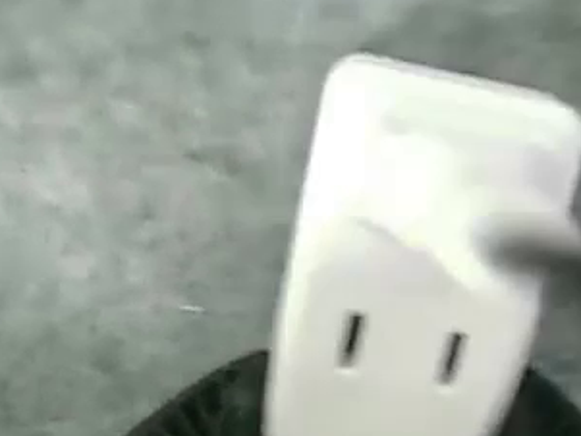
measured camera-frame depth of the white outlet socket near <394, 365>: 103 millimetres
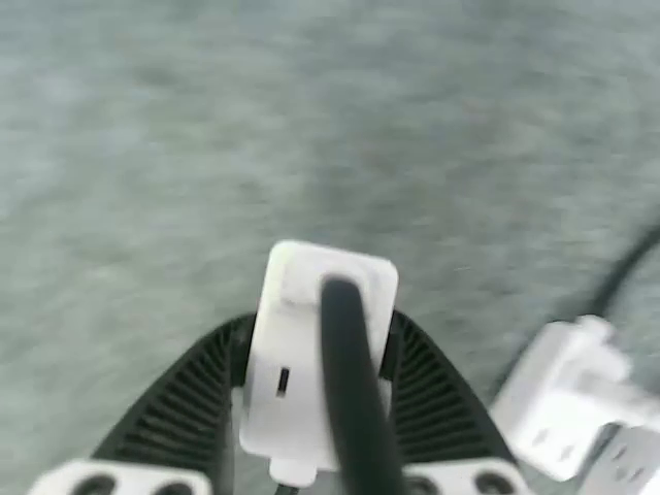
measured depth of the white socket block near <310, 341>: 116 millimetres
